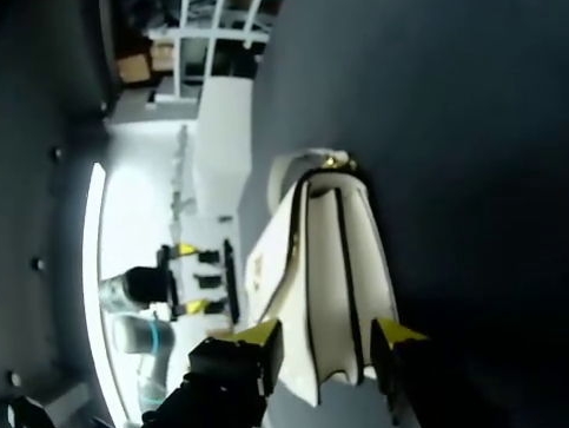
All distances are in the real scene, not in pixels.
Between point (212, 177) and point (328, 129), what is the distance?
440 mm

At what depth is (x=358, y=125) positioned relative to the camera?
165 millimetres

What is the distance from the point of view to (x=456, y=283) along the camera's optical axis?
8.8 centimetres

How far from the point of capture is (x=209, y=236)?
2872 mm

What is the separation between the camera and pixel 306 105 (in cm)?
26.2

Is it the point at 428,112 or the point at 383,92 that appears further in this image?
the point at 383,92

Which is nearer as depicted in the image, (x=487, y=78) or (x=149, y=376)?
(x=487, y=78)

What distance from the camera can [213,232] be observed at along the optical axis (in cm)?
290.9

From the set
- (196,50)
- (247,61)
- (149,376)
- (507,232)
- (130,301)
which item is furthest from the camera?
(196,50)

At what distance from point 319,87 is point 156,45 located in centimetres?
329.3

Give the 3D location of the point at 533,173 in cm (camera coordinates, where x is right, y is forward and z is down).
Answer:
(8.4, 5.3, -1.6)

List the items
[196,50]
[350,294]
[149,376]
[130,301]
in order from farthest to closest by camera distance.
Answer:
1. [196,50]
2. [149,376]
3. [130,301]
4. [350,294]

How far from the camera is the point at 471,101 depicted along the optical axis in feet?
0.25

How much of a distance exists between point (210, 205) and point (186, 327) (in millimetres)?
2158

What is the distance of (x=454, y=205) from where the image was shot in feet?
0.30

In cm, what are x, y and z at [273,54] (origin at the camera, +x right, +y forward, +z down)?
(-3.5, 44.9, -33.1)

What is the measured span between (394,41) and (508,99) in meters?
0.09

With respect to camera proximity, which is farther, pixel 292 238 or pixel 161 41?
pixel 161 41

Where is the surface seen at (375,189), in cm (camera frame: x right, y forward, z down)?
(5.6, 14.8, -1.6)

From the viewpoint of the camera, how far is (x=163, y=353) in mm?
518

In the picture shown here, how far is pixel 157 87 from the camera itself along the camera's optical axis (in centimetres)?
315.2

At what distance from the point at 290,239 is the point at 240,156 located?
49.8 cm

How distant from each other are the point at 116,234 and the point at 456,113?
10.907 feet
